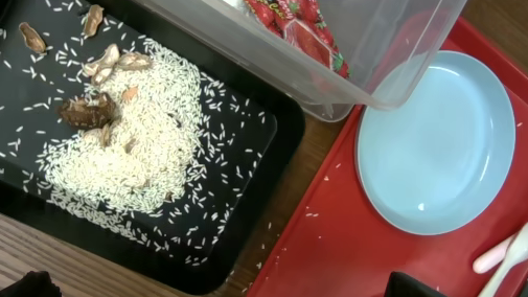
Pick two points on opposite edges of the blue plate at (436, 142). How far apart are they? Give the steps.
True span ≈ 18.3 cm
Edge pixels: (371, 201), (507, 96)
Apparent span = √((507 − 371)² + (201 − 96)²) = 172 px
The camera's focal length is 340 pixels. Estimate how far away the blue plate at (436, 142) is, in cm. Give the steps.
Distance from the camera = focal length × true span / apparent span = 340 × 18.3 / 172 = 36.2 cm
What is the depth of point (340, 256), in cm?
35.6
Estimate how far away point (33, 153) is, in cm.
28.4
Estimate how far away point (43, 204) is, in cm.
29.1
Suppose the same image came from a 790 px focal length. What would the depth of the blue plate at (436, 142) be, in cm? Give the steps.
Distance from the camera = focal length × true span / apparent span = 790 × 18.3 / 172 = 84.1 cm
